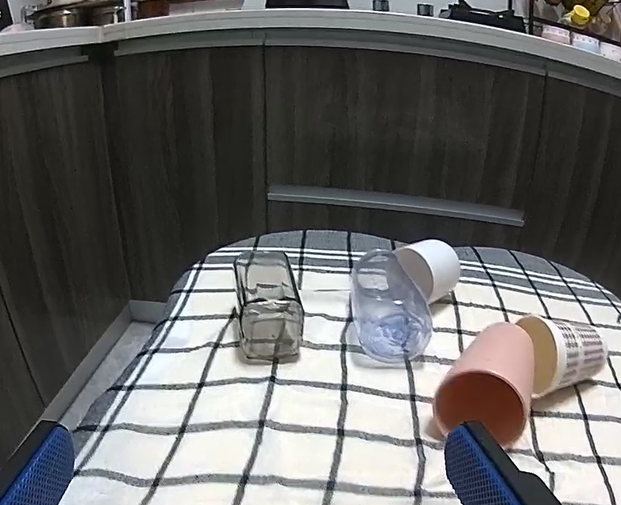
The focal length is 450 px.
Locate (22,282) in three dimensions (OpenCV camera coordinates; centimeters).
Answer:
(-52.7, 4.5, 70.3)

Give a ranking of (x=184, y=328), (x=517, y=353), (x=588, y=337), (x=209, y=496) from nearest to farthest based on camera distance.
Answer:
(x=209, y=496) → (x=517, y=353) → (x=588, y=337) → (x=184, y=328)

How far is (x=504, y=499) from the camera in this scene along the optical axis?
0.08 m

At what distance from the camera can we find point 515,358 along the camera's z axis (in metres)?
0.31

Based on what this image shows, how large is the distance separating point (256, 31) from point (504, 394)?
813 mm

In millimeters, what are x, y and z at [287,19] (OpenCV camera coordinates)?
(-34, -460, 802)

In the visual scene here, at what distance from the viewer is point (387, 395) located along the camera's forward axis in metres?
0.36

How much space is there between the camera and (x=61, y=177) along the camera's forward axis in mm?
802

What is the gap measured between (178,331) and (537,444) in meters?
0.35

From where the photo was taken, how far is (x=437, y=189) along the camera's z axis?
95.1 centimetres

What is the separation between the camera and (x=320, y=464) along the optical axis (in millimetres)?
292

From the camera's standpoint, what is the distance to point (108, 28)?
82.8cm

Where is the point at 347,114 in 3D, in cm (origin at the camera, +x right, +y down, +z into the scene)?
(8.0, -28.5, 90.2)

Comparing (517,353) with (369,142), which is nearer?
(517,353)

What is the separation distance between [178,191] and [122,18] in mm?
674

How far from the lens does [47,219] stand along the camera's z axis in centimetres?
77.1

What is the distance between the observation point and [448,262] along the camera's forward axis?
0.47 m

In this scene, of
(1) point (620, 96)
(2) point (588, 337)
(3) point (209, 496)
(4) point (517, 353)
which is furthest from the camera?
(1) point (620, 96)

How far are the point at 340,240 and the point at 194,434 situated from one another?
380 mm

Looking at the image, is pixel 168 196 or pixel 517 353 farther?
pixel 168 196

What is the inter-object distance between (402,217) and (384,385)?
0.65 m

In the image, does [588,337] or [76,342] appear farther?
[76,342]

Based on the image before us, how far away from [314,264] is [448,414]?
29.1 centimetres
